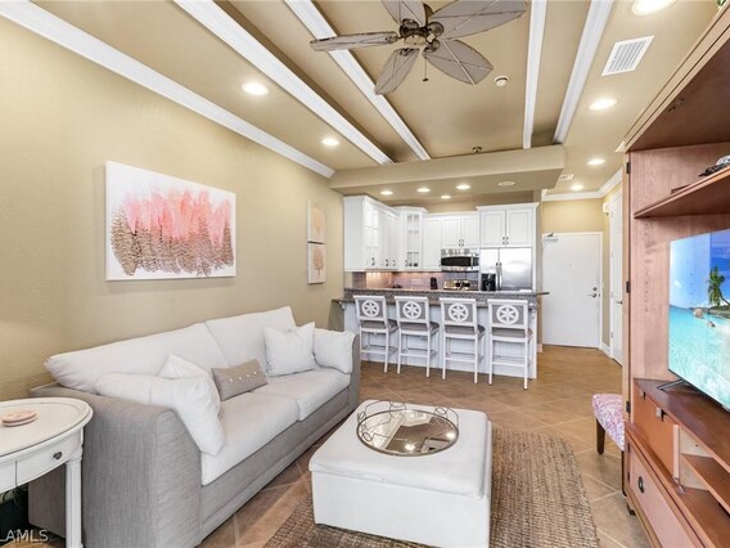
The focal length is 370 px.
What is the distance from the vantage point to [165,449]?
1.59 metres

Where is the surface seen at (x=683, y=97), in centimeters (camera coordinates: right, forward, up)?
(119, 139, 66)

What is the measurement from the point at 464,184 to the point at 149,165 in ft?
11.7

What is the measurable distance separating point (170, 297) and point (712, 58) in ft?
10.3

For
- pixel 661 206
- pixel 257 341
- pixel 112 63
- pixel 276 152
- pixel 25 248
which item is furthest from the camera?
pixel 276 152

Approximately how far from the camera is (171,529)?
63.9 inches

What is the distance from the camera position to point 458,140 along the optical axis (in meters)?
4.57

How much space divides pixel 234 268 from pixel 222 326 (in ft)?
2.08

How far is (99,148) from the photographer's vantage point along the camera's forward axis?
233cm

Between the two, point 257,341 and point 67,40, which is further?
point 257,341

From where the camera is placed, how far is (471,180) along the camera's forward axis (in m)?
4.63

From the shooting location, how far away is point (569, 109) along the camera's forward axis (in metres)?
3.21

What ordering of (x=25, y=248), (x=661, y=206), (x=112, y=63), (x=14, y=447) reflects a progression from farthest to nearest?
1. (x=112, y=63)
2. (x=25, y=248)
3. (x=661, y=206)
4. (x=14, y=447)

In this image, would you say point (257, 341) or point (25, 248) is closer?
point (25, 248)

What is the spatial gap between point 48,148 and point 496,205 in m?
5.82

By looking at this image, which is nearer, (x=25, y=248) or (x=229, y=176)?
(x=25, y=248)

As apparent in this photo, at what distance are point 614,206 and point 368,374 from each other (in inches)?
167

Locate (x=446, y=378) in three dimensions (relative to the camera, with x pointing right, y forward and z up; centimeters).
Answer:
(102, 466, -131)

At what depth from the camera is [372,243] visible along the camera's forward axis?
5.82 m

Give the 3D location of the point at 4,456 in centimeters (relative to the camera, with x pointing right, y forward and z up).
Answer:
(-121, 127, -61)

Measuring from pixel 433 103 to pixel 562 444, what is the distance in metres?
3.13

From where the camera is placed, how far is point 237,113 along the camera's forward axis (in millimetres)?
3262

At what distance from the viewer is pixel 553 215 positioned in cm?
654
